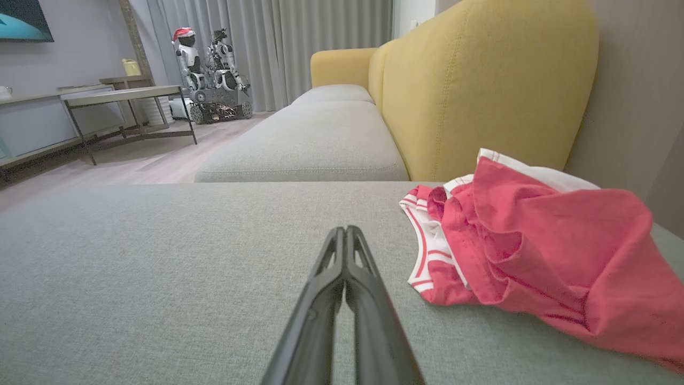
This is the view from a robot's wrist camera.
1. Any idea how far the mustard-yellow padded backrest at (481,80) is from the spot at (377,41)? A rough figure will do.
11 feet
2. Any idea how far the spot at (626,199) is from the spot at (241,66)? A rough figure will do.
13 feet
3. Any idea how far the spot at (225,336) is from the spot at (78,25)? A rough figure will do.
12 feet
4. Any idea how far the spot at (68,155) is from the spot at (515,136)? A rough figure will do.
10 feet
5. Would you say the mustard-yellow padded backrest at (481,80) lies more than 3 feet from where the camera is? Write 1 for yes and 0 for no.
0
